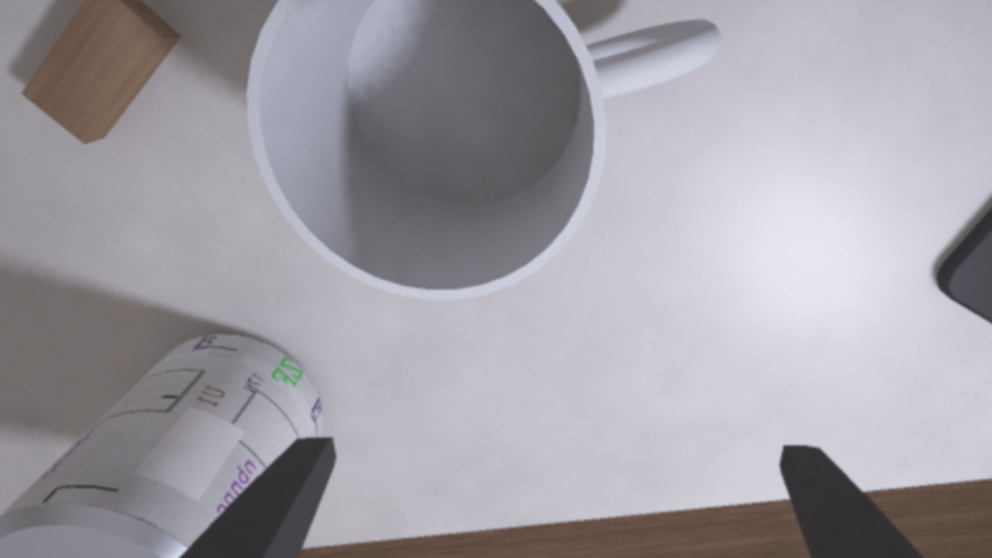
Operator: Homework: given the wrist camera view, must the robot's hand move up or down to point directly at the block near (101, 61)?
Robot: Up.
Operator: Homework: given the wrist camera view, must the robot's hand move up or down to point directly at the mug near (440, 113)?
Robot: Up.
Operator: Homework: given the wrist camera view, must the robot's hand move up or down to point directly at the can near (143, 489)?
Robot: Down.
